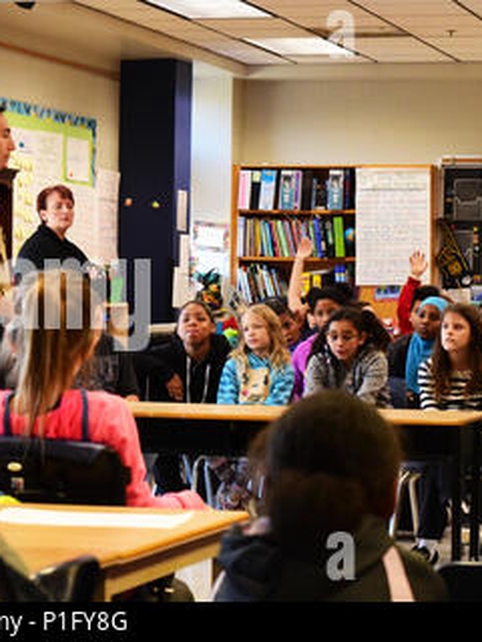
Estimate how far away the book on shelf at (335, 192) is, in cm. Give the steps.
Edges: (335, 169), (334, 210)
Actual size ≈ 33.9 cm
Size in pixels = √((335 - 334)² + (210 - 169)²) = 41 px
Focal length ≈ 1390 px
Distance from the camera = focal length · actual size / size in pixels = 1390 · 33.9 / 41 = 1149.3 cm
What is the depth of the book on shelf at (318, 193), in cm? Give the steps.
Edges: (317, 177), (316, 210)
Actual size ≈ 28.0 cm
Size in pixels = √((317 - 316)² + (210 - 177)²) = 33 px
Distance from the camera = focal length · actual size / size in pixels = 1390 · 28.0 / 33 = 1179.4 cm
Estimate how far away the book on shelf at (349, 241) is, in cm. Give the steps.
Edges: (350, 226), (350, 256)
Actual size ≈ 24.7 cm
Size in pixels = 256 - 226 = 30 px
Distance from the camera = focal length · actual size / size in pixels = 1390 · 24.7 / 30 = 1144.4 cm
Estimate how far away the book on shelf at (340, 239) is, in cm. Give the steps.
Edges: (338, 216), (340, 257)
Actual size ≈ 34.8 cm
Size in pixels = √((340 - 338)² + (257 - 216)²) = 41 px
Distance from the camera = focal length · actual size / size in pixels = 1390 · 34.8 / 41 = 1179.8 cm
